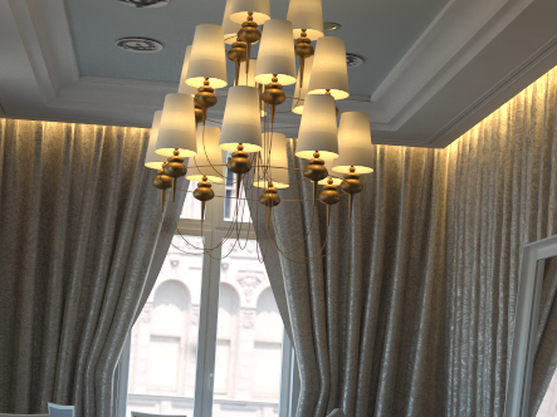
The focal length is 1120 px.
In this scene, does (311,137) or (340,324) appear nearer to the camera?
(311,137)

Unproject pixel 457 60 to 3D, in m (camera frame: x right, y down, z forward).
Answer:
(1.44, -1.20, 9.27)

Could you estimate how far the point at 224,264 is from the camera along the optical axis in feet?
61.7

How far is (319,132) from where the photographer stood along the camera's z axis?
6.53 metres

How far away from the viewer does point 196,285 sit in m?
18.7

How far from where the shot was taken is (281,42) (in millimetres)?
6677

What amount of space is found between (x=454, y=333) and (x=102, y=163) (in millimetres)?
4134

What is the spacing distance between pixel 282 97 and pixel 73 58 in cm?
405

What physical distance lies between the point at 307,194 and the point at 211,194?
4.62 meters

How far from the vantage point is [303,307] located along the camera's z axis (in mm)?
11787

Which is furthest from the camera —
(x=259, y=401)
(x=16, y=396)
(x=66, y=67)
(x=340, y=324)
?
(x=259, y=401)

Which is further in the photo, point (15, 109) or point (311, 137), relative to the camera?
point (15, 109)

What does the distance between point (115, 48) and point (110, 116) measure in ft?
5.25

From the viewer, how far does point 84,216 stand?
1173 cm

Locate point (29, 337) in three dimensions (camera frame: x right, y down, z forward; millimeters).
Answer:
(-2598, 1346, 11444)

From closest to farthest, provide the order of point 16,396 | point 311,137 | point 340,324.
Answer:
point 311,137
point 16,396
point 340,324

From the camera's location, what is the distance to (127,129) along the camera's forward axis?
12.1m

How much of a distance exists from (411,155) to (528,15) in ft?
14.7

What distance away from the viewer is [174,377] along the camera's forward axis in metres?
18.4

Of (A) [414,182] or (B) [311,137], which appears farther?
(A) [414,182]

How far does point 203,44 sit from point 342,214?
5673 mm

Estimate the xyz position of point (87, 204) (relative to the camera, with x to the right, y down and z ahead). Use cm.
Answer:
(-204, -5, 1176)

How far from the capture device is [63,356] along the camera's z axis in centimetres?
1142
